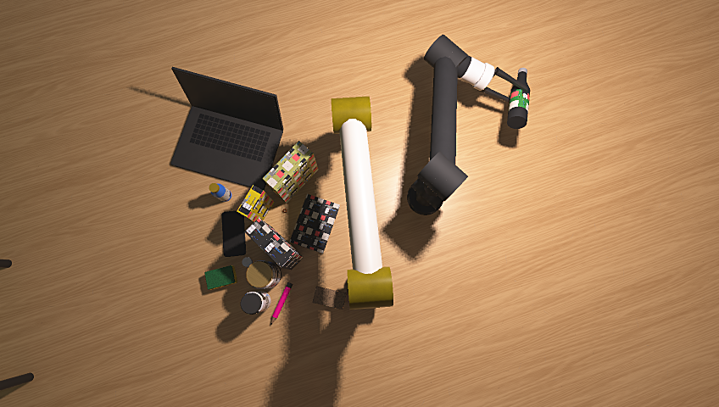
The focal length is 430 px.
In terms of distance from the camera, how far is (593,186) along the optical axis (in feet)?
4.96

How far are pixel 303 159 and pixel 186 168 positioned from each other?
18.27 inches

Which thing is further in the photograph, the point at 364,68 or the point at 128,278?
the point at 364,68

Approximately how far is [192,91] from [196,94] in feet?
0.06

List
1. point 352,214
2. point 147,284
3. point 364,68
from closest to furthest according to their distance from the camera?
point 352,214
point 147,284
point 364,68

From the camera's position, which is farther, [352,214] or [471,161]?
[471,161]

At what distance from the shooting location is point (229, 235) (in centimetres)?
145.4

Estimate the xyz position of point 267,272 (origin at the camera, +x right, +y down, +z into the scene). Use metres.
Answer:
(-0.278, 0.209, 1.295)

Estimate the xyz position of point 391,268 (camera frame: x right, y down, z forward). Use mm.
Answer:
(108, 220, 1450)

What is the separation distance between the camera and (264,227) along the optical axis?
1252 millimetres

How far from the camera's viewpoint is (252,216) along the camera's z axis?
1.33m

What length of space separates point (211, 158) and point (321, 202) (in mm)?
417

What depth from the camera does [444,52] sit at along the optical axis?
130.2 centimetres

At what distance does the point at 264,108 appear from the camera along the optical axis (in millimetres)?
1407

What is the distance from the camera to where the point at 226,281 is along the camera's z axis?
1.40 meters

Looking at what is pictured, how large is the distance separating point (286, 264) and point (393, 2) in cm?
107.3

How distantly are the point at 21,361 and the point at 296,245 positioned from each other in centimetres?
95.0

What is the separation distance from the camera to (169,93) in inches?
61.13

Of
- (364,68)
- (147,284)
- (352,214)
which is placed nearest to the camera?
(352,214)

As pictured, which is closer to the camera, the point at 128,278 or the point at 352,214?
the point at 352,214

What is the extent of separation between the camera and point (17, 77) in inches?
61.24

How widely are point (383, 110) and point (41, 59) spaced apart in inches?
49.97

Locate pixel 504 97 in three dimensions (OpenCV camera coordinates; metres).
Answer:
(0.482, -0.353, 1.420)
